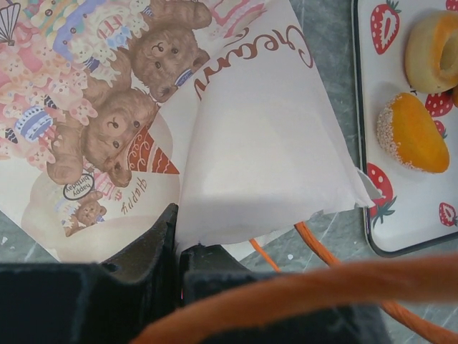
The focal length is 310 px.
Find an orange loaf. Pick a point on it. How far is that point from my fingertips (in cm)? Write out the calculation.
Where the fingertips would meet: at (182, 210), depth ≈ 14.9 cm
Orange loaf: at (413, 133), depth ≈ 34.4 cm
Forward = object depth - fingertip depth = 34.4 - 14.9 = 19.5 cm
Right of the fingertips ≈ 25.1 cm
Down from the fingertips ≈ -6.3 cm
Distance = √(forward² + right² + down²) = √(19.5² + 25.1² + (-6.3)²) = 32.4 cm
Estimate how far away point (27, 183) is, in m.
0.281
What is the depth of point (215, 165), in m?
0.138
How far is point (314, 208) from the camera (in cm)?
14.2
